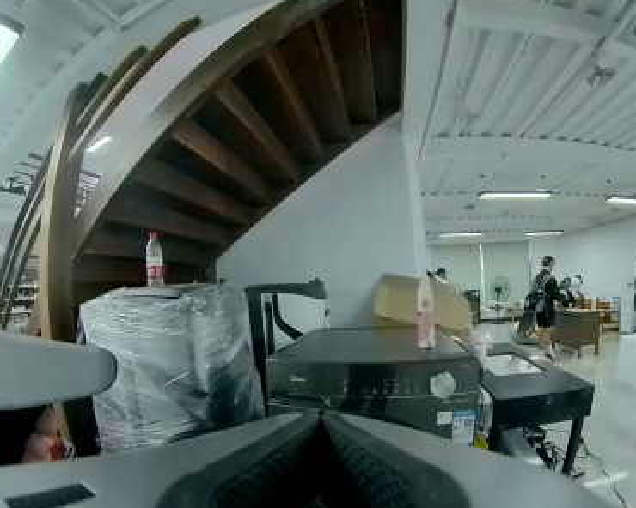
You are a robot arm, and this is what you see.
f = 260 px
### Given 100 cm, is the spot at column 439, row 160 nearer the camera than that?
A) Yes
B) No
B

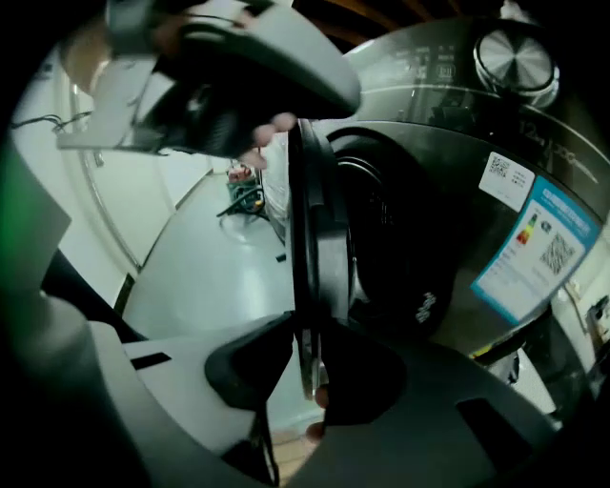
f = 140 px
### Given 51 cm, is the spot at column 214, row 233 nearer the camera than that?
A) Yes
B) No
B

